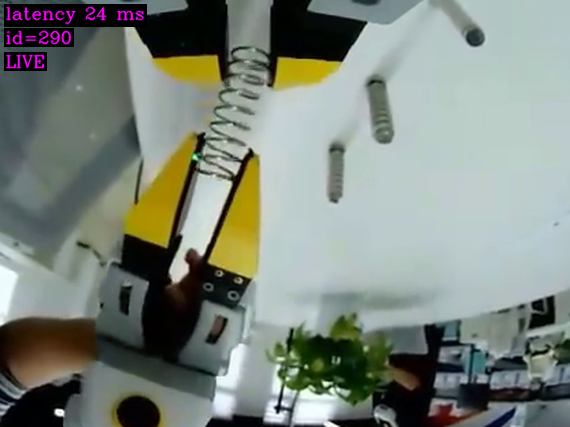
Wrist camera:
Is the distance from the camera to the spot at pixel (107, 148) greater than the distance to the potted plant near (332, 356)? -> no
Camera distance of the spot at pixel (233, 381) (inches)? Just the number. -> 154.4
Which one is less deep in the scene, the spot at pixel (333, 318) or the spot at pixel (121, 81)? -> spot at pixel (121, 81)
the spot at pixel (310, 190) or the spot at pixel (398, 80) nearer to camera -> spot at pixel (398, 80)
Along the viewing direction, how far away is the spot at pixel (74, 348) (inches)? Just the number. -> 8.6
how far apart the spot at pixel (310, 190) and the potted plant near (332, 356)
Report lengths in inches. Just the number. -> 23.4
